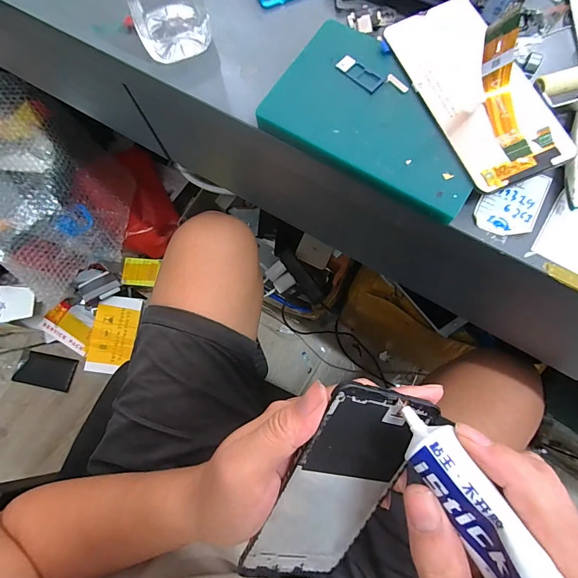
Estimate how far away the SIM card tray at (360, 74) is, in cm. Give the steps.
Opposite edges: (339, 60), (379, 87)
Physical size ≈ 3.7 cm
Size in the image = sqrt((379 - 339)^2 + (87 - 60)^2) = 48 px
Focal length ≈ 340 px
Distance = focal length * physical size / size in the image = 340 * 3.7 / 48 = 26.2 cm
